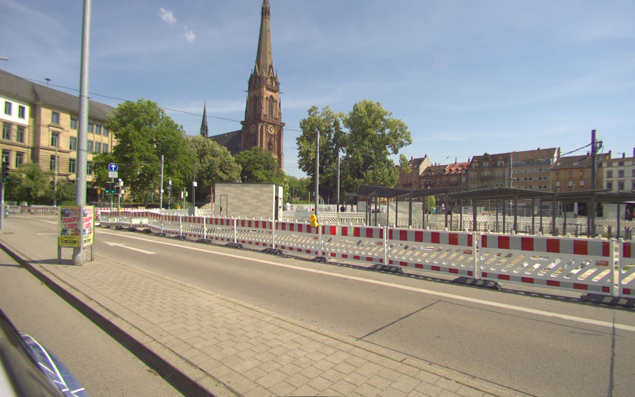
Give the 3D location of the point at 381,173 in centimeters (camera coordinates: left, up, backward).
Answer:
(-1160, 382, -5534)

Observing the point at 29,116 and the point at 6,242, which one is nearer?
the point at 6,242

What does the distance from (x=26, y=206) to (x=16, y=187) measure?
450 cm

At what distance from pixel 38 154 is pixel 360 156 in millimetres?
59102

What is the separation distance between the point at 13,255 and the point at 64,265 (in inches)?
129

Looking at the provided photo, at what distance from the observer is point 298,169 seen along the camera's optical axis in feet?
201

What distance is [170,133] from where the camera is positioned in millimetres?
61306

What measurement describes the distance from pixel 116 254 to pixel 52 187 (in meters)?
58.3

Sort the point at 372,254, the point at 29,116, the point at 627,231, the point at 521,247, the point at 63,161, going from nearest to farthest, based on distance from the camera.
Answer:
1. the point at 521,247
2. the point at 372,254
3. the point at 627,231
4. the point at 29,116
5. the point at 63,161

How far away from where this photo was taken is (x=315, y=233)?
32.5ft

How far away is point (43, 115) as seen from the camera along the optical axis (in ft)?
201

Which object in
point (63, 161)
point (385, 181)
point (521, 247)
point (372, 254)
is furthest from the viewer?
point (63, 161)

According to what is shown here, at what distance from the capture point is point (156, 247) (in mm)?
11900

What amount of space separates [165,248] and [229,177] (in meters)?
61.2

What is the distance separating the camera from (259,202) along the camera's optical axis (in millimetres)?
19862

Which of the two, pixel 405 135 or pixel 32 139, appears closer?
pixel 405 135

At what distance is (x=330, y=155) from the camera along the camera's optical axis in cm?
5820

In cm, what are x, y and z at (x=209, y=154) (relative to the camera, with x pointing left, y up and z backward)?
(2210, 908, -7102)

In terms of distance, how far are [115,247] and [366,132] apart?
167 feet

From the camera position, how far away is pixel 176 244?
13.0 m

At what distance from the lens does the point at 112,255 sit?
9377 millimetres

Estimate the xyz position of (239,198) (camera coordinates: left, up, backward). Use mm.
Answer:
(4441, -63, -19985)
